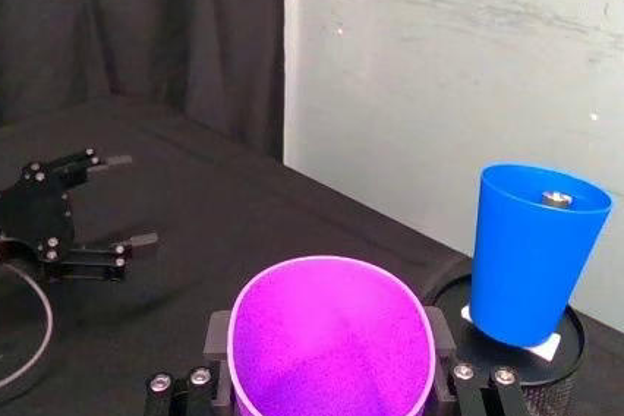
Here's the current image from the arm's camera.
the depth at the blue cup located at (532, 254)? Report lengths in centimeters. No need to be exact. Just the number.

27

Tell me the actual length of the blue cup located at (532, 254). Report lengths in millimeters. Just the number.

97

